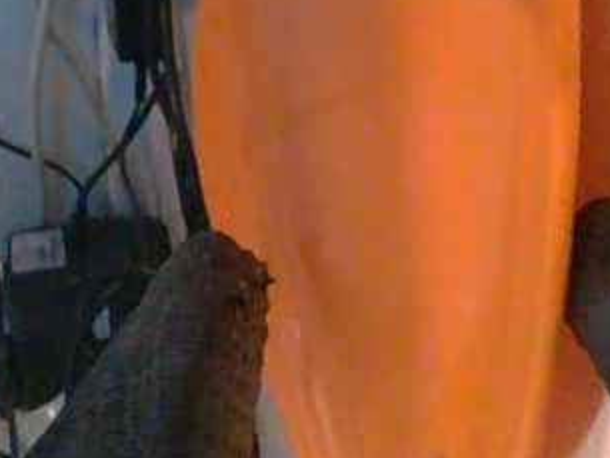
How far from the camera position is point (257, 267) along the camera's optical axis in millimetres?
99

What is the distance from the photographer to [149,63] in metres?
0.46

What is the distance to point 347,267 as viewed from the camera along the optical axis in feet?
0.68

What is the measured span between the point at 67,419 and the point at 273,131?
0.19 metres

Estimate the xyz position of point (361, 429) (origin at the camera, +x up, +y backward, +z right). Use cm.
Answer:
(-5.0, -20.2, 1.4)

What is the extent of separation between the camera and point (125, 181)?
0.57 m

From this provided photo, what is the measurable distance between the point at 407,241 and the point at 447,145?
28 mm

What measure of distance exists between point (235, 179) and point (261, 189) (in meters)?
0.02

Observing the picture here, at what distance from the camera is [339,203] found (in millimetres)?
209

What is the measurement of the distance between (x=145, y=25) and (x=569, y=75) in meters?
0.38

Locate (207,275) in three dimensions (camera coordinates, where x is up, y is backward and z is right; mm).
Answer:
(-5, -89, -11)

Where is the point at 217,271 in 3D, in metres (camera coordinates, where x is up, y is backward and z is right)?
(-0.005, -0.090, -0.010)

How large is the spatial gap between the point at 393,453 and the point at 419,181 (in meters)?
0.06

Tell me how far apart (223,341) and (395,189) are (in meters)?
0.10

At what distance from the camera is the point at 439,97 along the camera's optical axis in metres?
0.15

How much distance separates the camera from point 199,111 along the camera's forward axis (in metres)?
0.32

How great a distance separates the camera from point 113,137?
54.8 centimetres

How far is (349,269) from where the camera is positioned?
8.06 inches
